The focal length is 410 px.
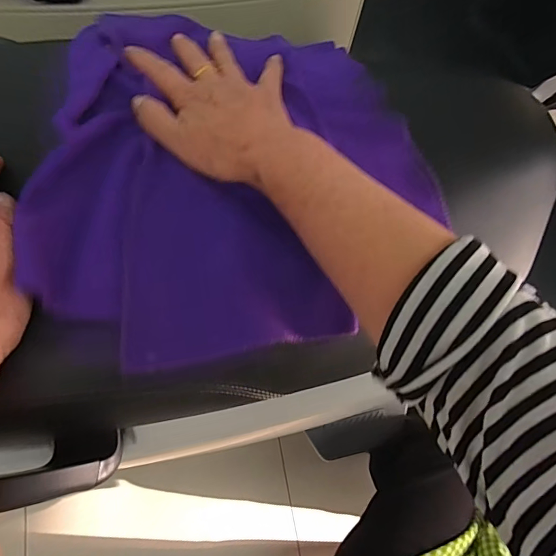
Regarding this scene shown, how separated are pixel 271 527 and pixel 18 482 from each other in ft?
2.720

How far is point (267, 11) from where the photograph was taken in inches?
27.07

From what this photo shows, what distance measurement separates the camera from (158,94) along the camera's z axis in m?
0.317

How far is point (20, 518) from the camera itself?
3.143 ft

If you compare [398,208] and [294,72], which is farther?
[294,72]

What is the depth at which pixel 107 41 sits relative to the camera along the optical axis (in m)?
0.326

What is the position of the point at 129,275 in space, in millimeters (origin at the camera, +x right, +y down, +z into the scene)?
(-94, -2, 269)

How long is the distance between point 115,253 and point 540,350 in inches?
9.73

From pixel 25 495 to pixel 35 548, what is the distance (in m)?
0.911

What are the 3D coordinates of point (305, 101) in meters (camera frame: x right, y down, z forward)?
(0.024, -0.146, 0.342)

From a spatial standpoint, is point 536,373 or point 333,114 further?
point 333,114

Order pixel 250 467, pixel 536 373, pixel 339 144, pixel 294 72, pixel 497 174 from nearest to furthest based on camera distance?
1. pixel 536 373
2. pixel 339 144
3. pixel 294 72
4. pixel 497 174
5. pixel 250 467

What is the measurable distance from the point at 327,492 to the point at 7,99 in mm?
941

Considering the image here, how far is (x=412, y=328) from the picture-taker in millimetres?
217

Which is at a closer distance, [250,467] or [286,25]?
[286,25]

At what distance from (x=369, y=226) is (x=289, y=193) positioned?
61mm

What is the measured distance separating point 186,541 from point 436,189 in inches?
38.51

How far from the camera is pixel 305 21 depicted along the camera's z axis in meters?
0.698

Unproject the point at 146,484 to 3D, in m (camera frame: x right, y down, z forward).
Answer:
(-0.306, 0.483, 0.970)

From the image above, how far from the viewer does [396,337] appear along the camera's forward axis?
8.90 inches

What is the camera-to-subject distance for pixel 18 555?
36.90 inches

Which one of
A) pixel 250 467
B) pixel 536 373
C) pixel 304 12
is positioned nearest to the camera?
pixel 536 373

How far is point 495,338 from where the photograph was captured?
0.637 feet
